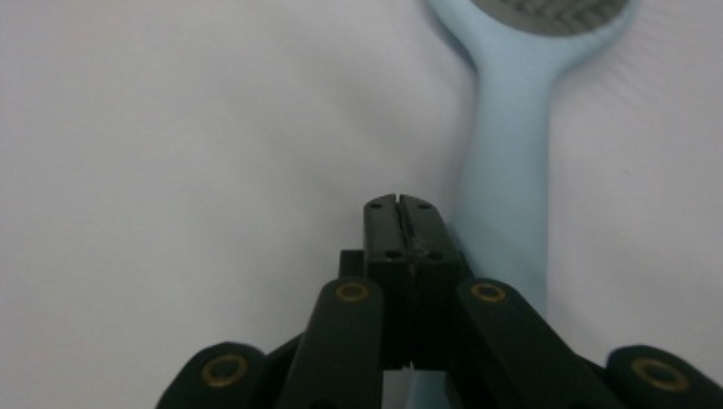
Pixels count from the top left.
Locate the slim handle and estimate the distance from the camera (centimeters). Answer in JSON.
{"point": [507, 186], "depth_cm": 9.2}
